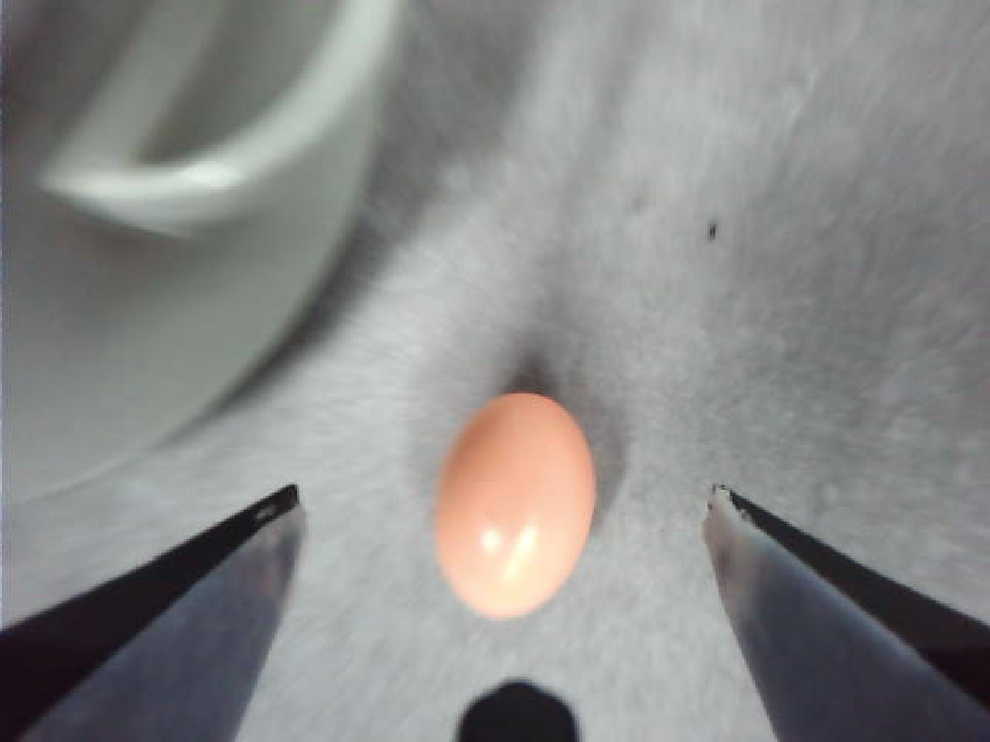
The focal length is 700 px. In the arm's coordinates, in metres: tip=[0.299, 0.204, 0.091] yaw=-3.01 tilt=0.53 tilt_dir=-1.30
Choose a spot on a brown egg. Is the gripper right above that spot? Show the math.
Brown egg: pixel (517, 486)
Going straight down, the gripper lands at: (517, 497)
Offset right in the picture ≈ -0.001 m
Offset up in the picture ≈ 0.002 m
Picture right, in the arm's axes = (cos(yaw), sin(yaw)) = (cos(-3.01), sin(-3.01)) = (-0.991, -0.131)
Picture up, in the arm's axes = (-sin(yaw), cos(yaw)) = (0.131, -0.991)
Move = offset right × picture right + offset up × picture up = -0.001 × (-0.991, -0.131) + 0.002 × (0.131, -0.991) = (0.001, -0.002) m
Goal = tip + move = (0.299, 0.204) + (0.001, -0.002) = (0.300, 0.202) m
Length of the move = √(0.001² + (-0.002)²) = 0.002 m
Lined up (within 0.02 m)? 0.002 < 0.02, so yes
